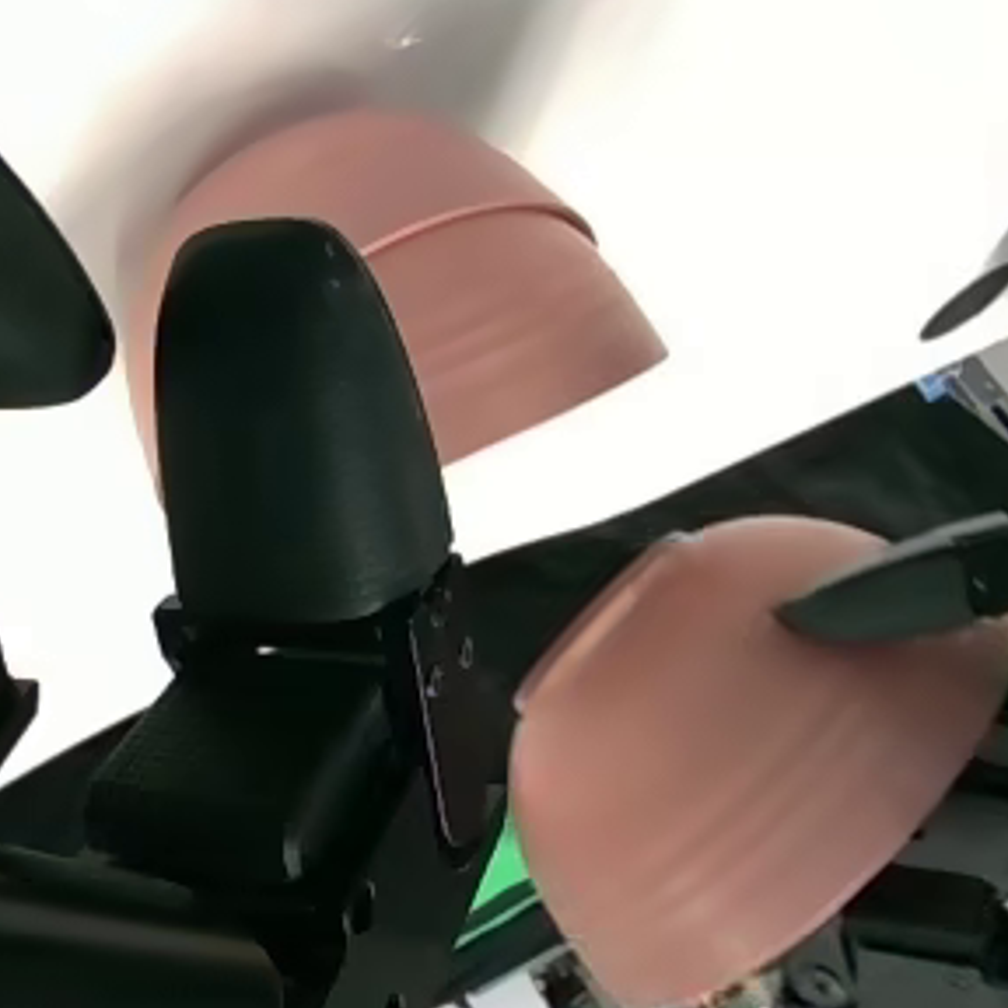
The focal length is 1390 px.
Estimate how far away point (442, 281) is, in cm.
27.6
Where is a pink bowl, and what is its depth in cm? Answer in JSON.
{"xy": [719, 771], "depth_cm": 29.0}
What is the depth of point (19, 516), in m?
0.409
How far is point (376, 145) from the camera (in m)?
0.297
